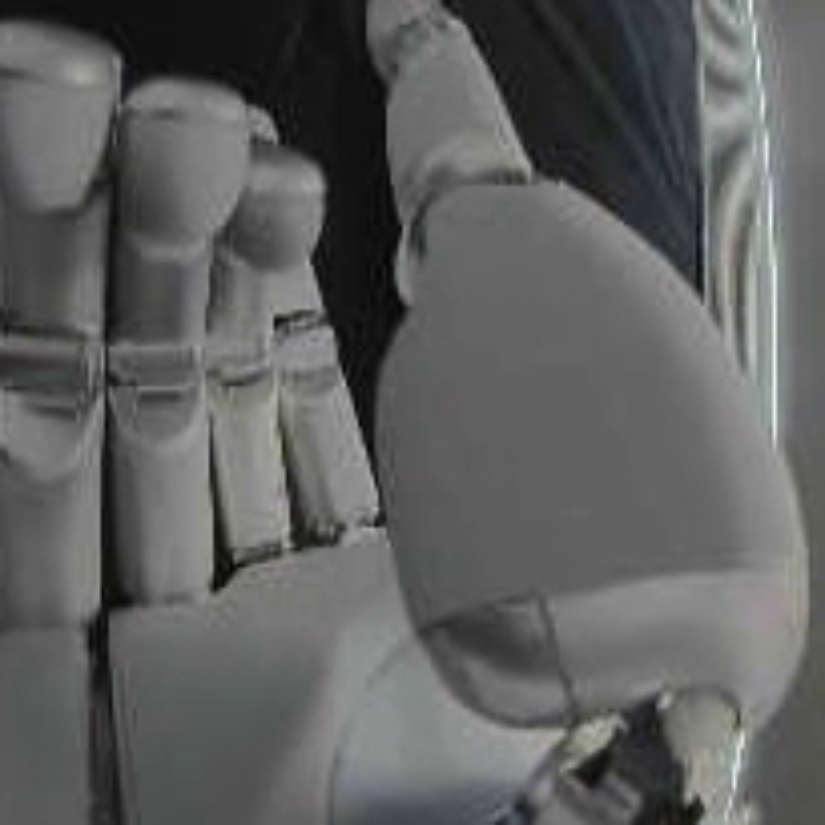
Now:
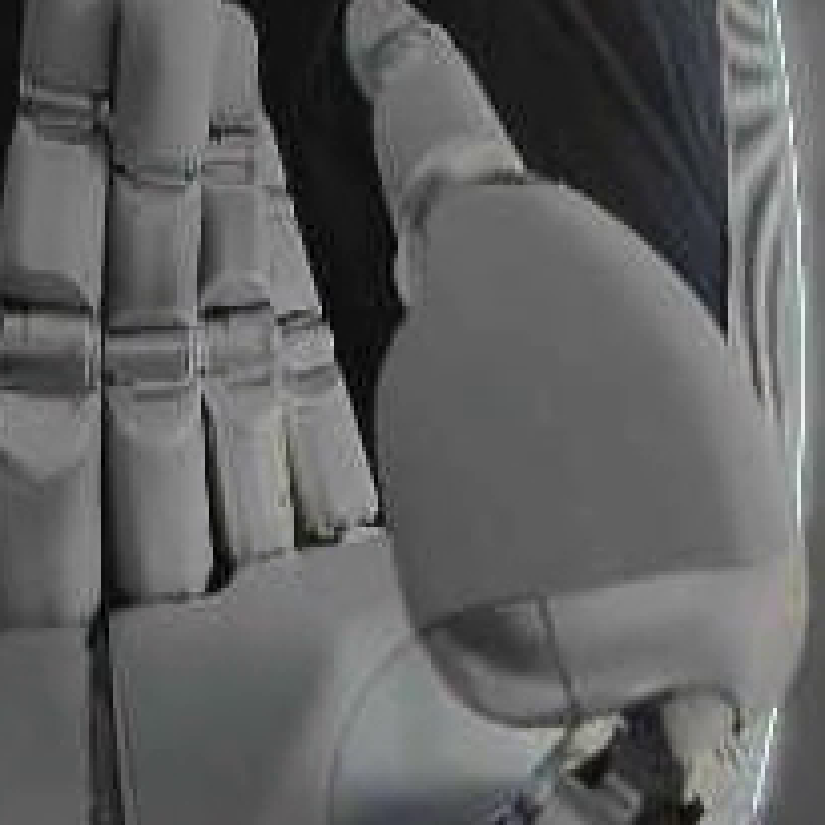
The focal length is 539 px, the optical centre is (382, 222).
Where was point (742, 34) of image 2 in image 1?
[718, 37]
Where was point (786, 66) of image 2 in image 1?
[762, 70]
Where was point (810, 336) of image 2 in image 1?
[782, 341]
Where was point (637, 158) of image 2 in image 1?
[610, 162]
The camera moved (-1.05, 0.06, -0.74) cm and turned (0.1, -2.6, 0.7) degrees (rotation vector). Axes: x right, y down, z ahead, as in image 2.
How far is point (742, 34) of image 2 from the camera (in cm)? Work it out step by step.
In image 1: (718, 37)
Lens distortion: too large to triangulate
Estimated depth: about 180.2 cm
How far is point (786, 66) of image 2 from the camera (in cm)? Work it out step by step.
In image 1: (762, 70)
Lens distortion: too large to triangulate
Estimated depth: about 163.0 cm
